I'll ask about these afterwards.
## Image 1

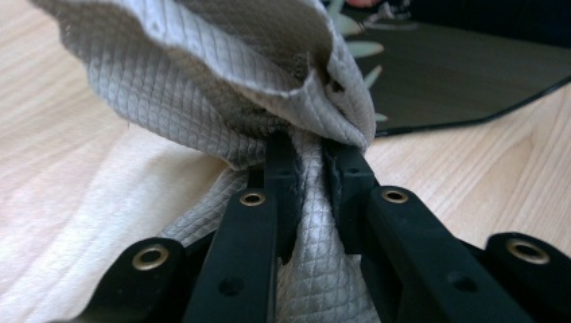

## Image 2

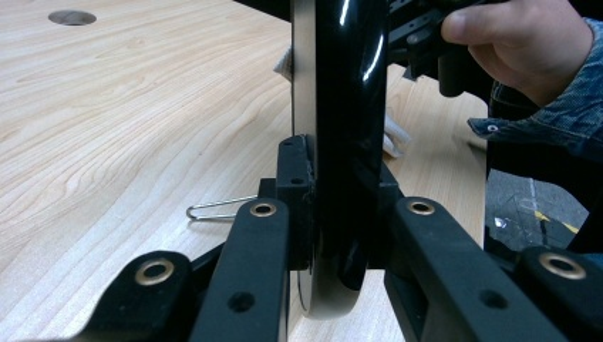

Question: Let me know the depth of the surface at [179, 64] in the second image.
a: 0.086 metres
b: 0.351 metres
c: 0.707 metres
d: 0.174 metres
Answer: b: 0.351 metres

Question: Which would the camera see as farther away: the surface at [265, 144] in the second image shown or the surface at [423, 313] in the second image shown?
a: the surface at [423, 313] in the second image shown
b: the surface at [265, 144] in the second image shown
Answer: b: the surface at [265, 144] in the second image shown

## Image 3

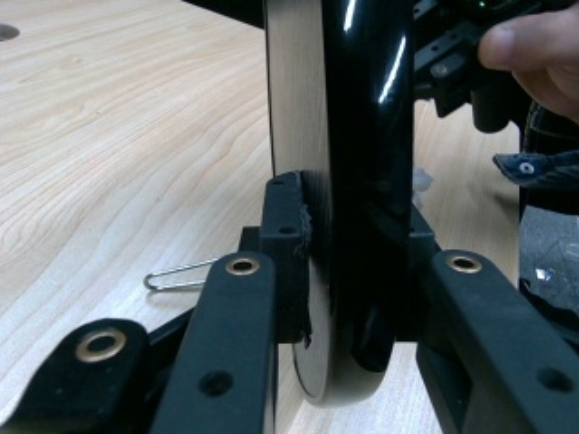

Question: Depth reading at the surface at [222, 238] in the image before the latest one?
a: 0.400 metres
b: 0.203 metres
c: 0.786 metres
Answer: b: 0.203 metres

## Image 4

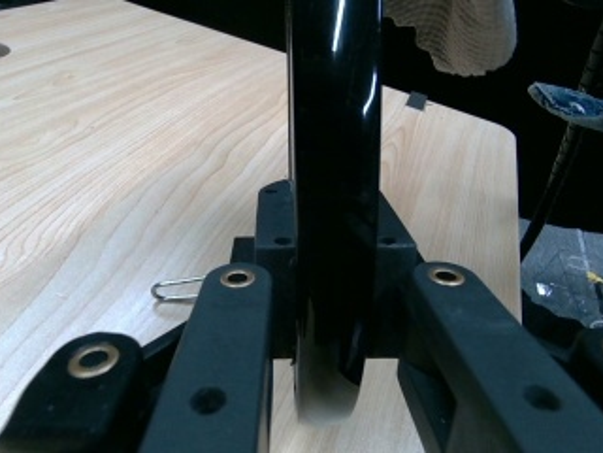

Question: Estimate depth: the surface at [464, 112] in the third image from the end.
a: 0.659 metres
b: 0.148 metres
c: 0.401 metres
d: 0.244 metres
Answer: c: 0.401 metres

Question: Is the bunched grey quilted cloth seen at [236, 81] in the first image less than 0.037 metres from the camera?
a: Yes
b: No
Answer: b: No

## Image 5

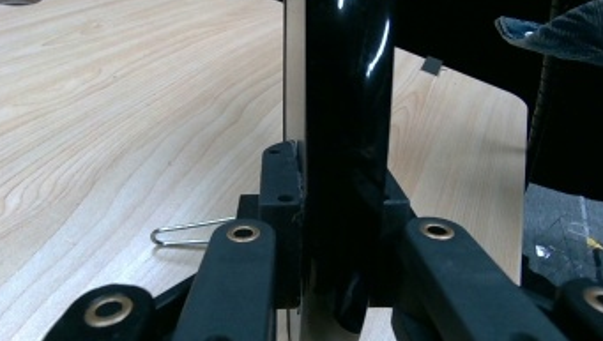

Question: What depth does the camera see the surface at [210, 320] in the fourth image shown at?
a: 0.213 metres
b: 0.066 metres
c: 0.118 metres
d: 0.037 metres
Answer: b: 0.066 metres

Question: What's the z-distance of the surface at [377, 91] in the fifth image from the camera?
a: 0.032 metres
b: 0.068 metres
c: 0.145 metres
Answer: b: 0.068 metres

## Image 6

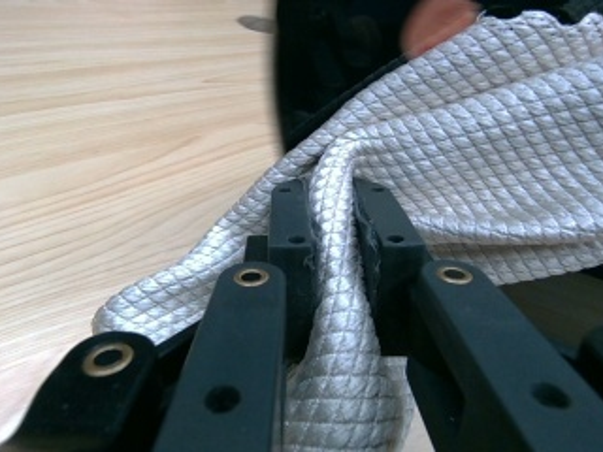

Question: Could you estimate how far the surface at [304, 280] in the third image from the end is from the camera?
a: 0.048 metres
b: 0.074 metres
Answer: b: 0.074 metres

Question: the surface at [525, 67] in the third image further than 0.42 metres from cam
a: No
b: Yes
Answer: a: No

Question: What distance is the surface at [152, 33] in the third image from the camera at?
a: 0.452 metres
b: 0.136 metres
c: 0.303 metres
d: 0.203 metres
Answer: a: 0.452 metres

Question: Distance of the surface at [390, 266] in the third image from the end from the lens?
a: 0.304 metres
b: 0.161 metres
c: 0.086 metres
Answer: c: 0.086 metres

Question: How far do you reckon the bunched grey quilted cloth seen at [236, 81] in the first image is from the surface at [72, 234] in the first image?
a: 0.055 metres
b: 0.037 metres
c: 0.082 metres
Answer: c: 0.082 metres

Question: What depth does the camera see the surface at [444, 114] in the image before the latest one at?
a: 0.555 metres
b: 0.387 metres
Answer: b: 0.387 metres

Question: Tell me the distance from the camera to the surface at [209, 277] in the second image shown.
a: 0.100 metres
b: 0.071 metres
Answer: b: 0.071 metres

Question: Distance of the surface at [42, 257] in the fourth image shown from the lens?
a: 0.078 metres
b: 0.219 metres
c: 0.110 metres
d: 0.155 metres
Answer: b: 0.219 metres

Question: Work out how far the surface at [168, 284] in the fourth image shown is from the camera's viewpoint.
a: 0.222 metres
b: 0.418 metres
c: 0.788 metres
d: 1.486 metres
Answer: a: 0.222 metres

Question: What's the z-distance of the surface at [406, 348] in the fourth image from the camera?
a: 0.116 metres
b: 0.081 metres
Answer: b: 0.081 metres

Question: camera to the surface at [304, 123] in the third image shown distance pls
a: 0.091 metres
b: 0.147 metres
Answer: a: 0.091 metres

